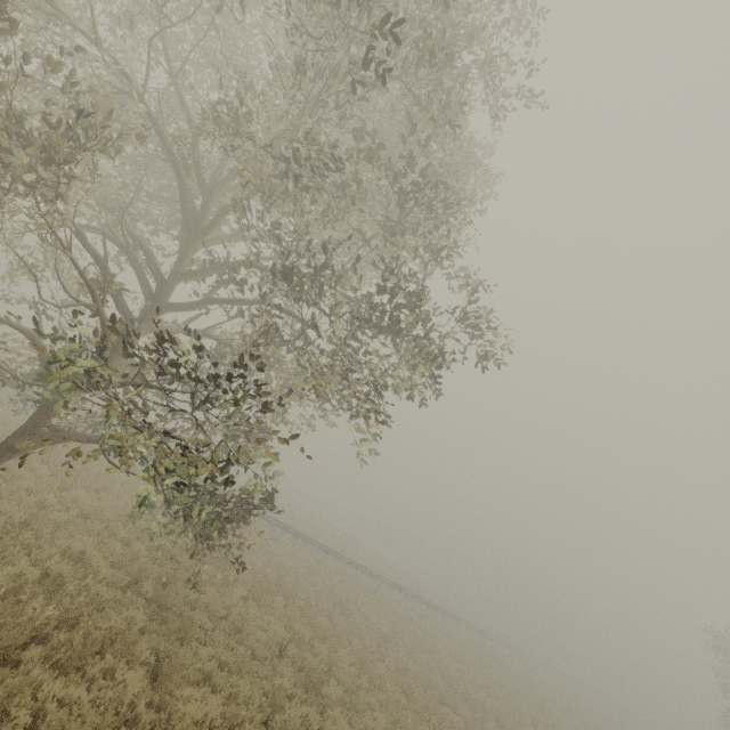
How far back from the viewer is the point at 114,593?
8859 mm

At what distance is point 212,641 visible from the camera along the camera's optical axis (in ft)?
30.0

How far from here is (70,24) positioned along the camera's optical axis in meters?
6.89

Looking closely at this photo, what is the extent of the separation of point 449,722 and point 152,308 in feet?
56.3

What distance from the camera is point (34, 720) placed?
5391 millimetres

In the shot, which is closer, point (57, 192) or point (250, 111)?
point (57, 192)

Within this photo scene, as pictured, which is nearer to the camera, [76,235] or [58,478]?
[76,235]

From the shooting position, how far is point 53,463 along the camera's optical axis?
44.4 feet

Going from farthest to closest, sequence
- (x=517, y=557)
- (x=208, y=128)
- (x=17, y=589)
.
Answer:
1. (x=517, y=557)
2. (x=208, y=128)
3. (x=17, y=589)

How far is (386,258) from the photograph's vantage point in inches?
320

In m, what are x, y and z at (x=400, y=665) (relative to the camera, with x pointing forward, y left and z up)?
(15.17, -1.49, -12.49)

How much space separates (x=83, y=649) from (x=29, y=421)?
15.5 feet

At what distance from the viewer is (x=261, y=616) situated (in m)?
12.5

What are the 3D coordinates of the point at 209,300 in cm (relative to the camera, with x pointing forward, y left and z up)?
(956, 408, 169)

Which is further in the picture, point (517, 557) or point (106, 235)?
point (517, 557)

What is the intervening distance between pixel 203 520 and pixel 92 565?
3390mm

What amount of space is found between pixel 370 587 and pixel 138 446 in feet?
86.2

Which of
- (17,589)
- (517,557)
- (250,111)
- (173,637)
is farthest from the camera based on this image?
(517,557)

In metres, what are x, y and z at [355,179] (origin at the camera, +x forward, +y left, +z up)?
(7.67, 0.20, 3.89)
